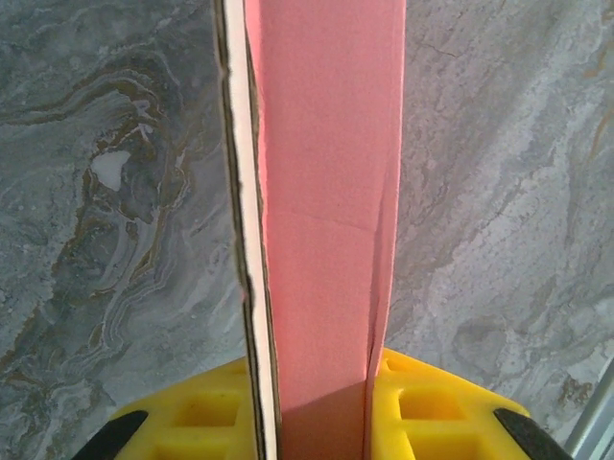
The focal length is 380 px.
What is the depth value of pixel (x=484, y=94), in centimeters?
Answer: 18.6 cm.
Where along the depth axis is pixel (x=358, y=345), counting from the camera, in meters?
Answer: 0.067 m.
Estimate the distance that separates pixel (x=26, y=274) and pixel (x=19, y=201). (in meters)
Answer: 0.040 m.
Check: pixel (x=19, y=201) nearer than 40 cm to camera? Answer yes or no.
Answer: Yes.
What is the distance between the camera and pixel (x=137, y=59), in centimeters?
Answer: 18.6 cm.
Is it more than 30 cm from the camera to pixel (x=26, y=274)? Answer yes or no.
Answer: No.
